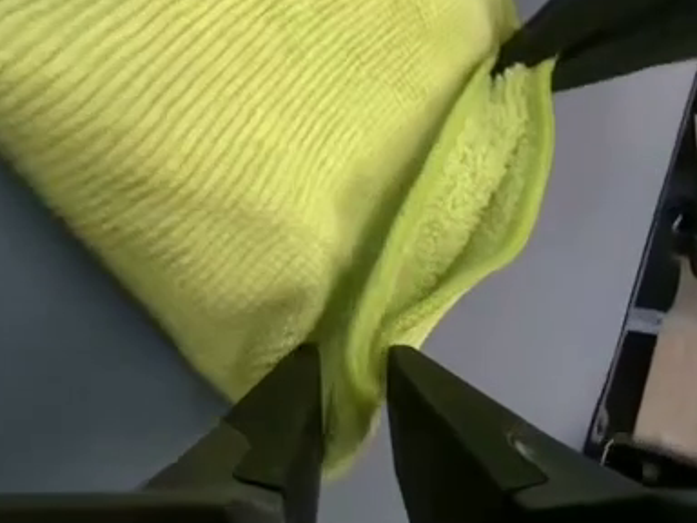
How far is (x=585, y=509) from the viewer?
0.151 feet

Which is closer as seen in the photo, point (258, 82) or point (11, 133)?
point (11, 133)

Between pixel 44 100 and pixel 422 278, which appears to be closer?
pixel 44 100

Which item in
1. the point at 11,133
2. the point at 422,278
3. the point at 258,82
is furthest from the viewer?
the point at 422,278

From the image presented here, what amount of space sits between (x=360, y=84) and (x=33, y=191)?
7.3cm

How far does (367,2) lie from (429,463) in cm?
9.6

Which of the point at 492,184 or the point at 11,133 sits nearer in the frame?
the point at 11,133

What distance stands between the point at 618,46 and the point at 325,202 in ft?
0.361

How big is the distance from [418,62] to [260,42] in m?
0.053

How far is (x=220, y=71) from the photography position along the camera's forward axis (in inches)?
3.92

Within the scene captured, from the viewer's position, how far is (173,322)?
0.106m

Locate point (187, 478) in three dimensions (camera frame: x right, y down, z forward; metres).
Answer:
(-0.017, 0.023, 0.059)

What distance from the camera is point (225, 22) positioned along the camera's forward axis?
100mm

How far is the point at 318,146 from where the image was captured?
0.121 m

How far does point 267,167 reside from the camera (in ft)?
0.355

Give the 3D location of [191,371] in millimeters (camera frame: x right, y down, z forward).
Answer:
(-32, 22, 115)

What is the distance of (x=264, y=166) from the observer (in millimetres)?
107

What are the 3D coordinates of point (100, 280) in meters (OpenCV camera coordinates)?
(-0.043, 0.003, 0.099)

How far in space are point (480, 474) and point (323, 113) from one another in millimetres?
82

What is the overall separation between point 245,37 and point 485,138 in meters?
0.087

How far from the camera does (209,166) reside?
0.319ft

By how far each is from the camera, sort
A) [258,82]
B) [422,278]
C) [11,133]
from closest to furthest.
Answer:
[11,133], [258,82], [422,278]

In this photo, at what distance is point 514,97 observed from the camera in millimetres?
180
